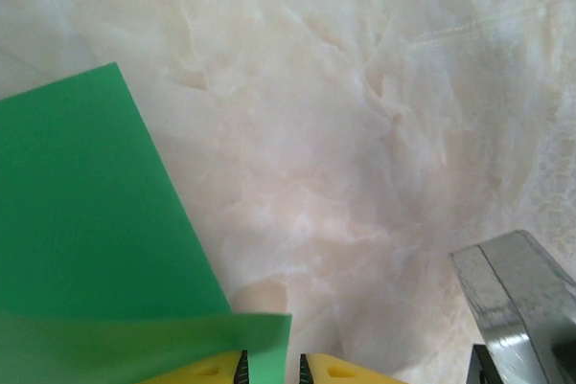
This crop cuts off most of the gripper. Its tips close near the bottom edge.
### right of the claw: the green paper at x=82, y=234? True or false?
False

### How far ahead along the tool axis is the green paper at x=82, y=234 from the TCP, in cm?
1.1 cm

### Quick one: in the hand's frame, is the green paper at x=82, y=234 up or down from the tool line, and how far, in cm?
Up 3.2 cm

